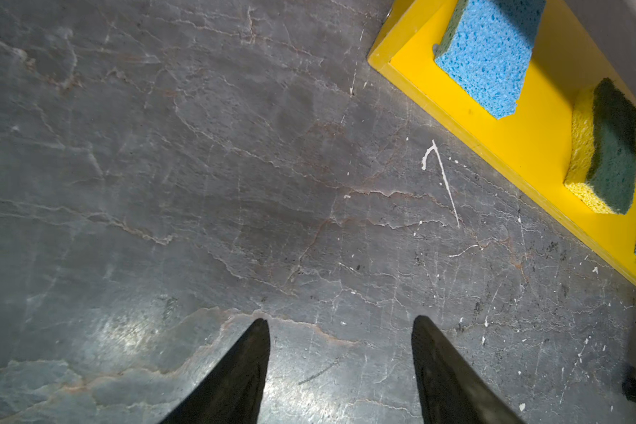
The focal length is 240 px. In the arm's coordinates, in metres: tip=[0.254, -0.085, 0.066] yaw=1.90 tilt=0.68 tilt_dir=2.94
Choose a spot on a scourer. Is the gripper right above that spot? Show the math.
Scourer: pixel (605, 148)
Going straight down, the gripper lands at: (303, 297)
Offset right in the image ≈ 0.274 m
Offset up in the image ≈ 0.105 m
Image right, in the arm's axes = (cos(yaw), sin(yaw)) = (cos(1.90), sin(1.90)) = (-0.323, 0.946)
Image up, in the arm's axes = (-sin(yaw), cos(yaw)) = (-0.946, -0.323)
Move = offset right * image right + offset up * image up = 0.274 * (-0.323, 0.946) + 0.105 * (-0.946, -0.323) = (-0.188, 0.225) m
Target = tip + move = (0.254, -0.085) + (-0.188, 0.225) = (0.066, 0.140) m
Length of the move = sqrt((-0.188)^2 + 0.225^2) = 0.293 m
Lined up (within 0.02 m)? 0.293 >= 0.02, so no
